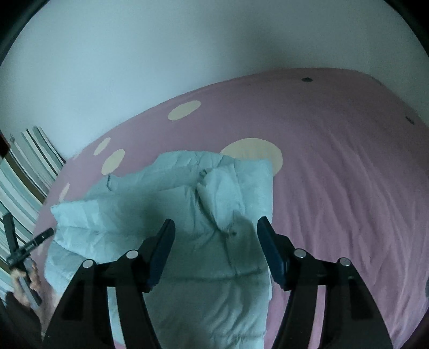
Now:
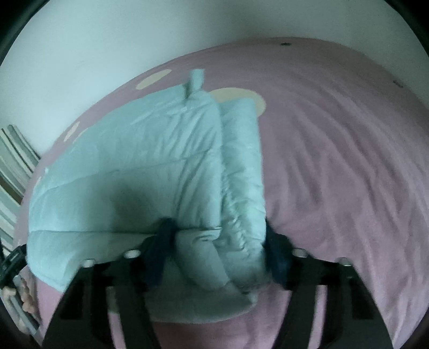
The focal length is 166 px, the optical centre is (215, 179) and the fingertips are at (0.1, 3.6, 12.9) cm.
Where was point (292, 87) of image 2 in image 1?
[306, 138]
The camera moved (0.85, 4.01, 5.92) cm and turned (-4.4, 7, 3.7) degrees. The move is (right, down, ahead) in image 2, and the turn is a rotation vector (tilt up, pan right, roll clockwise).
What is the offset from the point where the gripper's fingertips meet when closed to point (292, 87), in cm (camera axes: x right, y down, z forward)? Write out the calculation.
Same point in image 1: (306, 138)
Lens distortion: too large to triangulate
Depth: about 19.3 cm
Right of the camera: about 11.0 cm
Down from the camera: about -13.3 cm
Offset = (right, down, depth) - fingertips = (11.0, -13.3, 19.3) - (0.1, 3.6, 12.9) = (10.9, -16.9, 6.4) cm
If I closed now, would that point be between the fingertips? no
